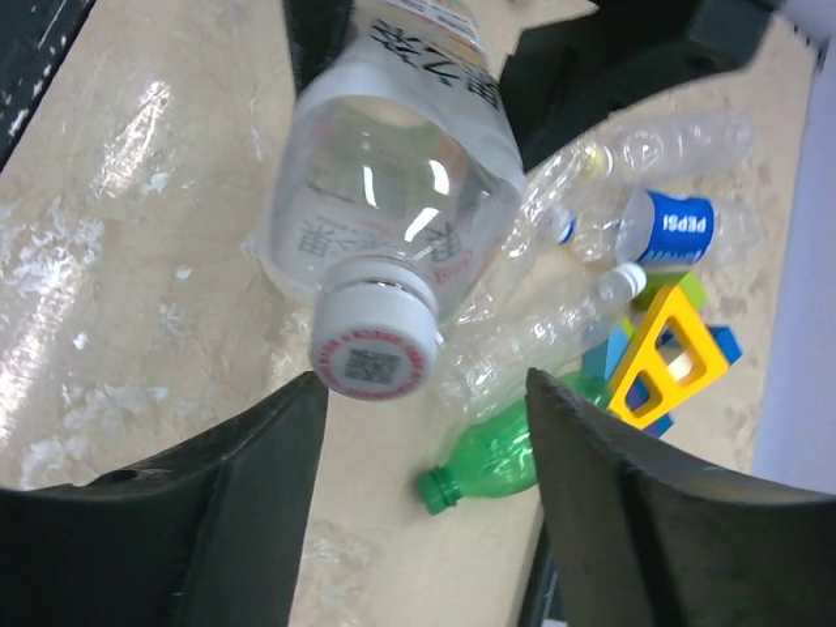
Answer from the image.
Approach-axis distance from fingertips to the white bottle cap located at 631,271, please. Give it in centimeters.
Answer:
23.3
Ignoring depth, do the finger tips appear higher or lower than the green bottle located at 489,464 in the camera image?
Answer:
higher
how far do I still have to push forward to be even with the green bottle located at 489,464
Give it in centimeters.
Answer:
7.2
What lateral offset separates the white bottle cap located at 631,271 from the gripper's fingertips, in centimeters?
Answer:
right: 17.5
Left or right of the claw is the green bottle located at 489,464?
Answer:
right
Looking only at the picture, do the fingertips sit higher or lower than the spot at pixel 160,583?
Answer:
higher
